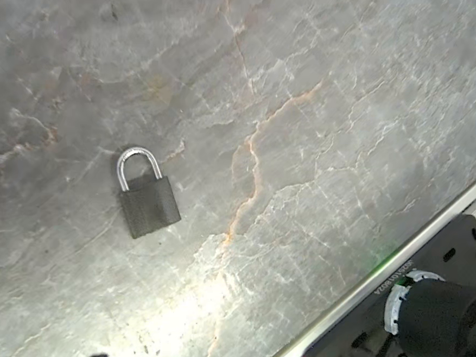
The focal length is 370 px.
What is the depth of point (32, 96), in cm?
22.0
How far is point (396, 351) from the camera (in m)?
0.277
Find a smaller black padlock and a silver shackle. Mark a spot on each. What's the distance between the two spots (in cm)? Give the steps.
Smaller black padlock: at (151, 208), depth ≈ 22.5 cm
Silver shackle: at (136, 149), depth ≈ 23.5 cm
Offset across the image ≈ 3.6 cm
Depth offset = 23.5 - 22.5 = 1.0 cm
Straight-line distance = √(offset across the image² + depth offset²) = √(3.6² + 1.0²) = 3.7 cm
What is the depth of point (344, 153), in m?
0.291
